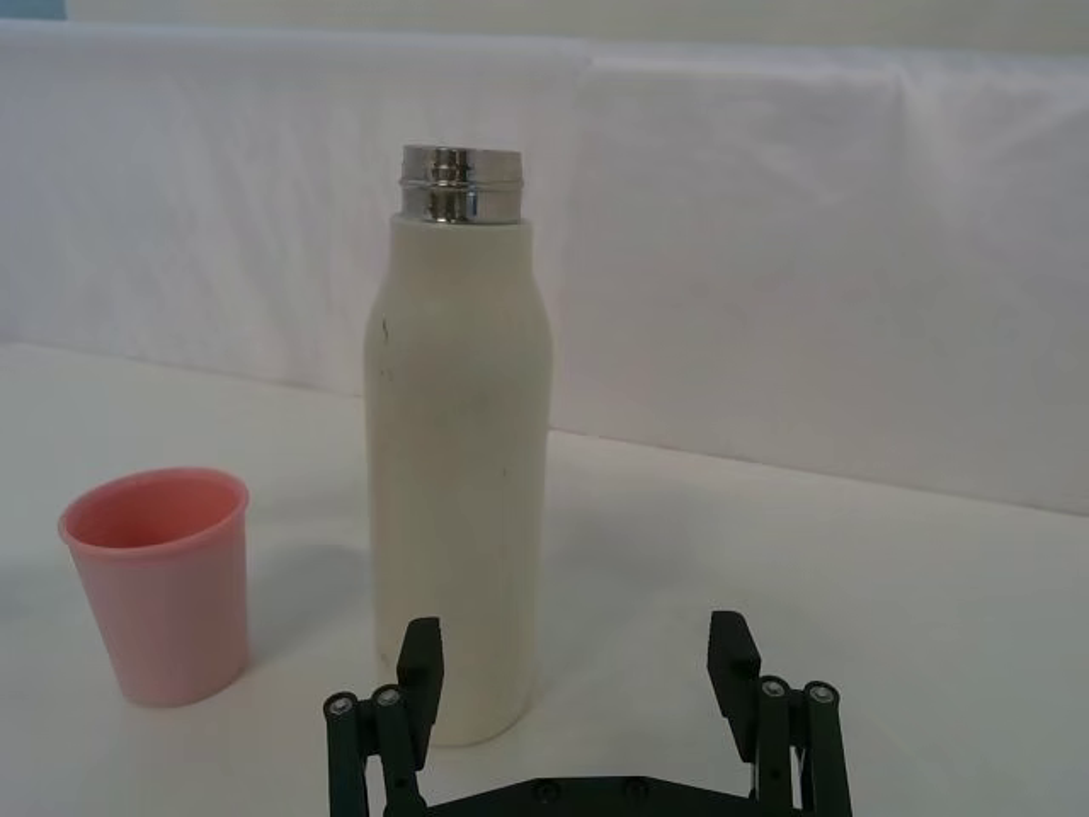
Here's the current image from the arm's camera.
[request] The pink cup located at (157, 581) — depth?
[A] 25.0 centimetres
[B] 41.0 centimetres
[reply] [A]
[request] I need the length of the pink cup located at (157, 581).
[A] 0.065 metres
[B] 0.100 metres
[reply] [B]
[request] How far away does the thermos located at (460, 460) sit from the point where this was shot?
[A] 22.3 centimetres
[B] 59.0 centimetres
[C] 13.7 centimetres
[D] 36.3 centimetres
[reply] [A]
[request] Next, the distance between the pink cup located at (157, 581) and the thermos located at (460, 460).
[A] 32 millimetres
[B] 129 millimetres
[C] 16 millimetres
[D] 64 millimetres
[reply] [B]
